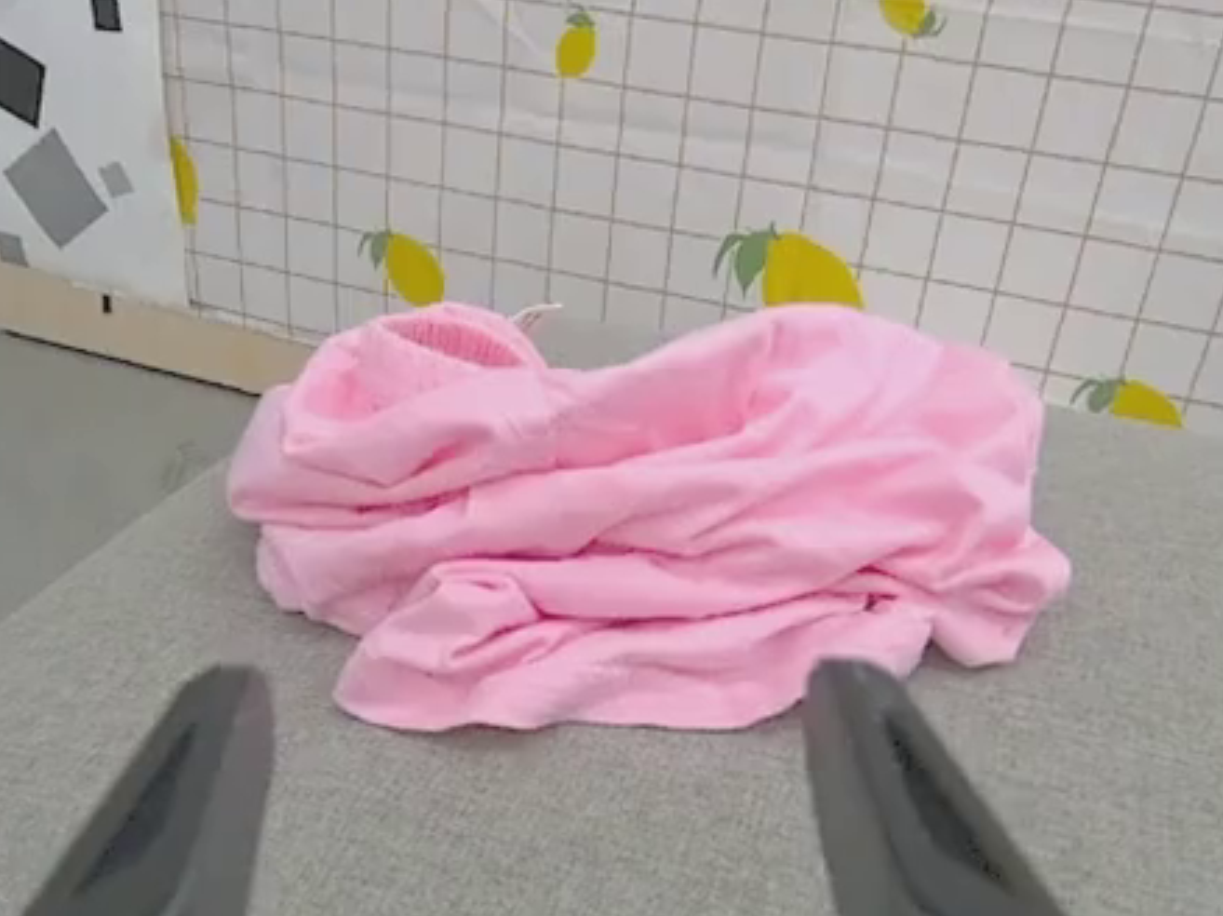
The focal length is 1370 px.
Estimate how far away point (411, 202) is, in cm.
110.6
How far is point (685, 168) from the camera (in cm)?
100.7
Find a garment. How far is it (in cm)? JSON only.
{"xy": [607, 543], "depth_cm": 34.1}
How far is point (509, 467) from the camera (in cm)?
32.6
